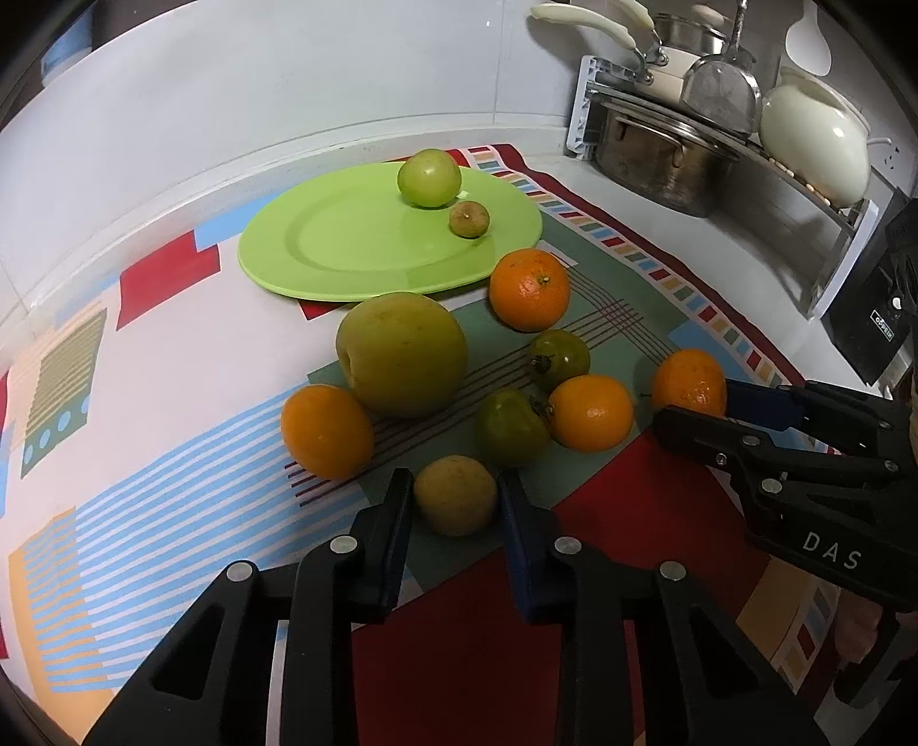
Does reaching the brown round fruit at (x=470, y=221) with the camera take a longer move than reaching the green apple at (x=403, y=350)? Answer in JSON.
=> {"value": "yes"}
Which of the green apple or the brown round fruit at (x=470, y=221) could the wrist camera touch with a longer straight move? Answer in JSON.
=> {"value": "the brown round fruit"}
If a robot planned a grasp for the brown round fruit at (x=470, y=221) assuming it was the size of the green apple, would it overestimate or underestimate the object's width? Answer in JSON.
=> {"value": "overestimate"}
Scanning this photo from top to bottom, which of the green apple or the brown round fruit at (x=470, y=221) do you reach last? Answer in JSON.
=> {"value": "the green apple"}
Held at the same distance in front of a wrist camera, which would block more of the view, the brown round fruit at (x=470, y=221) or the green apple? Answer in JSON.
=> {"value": "the green apple"}
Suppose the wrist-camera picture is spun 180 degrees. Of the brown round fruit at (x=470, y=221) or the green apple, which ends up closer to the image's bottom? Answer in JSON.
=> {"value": "the brown round fruit"}
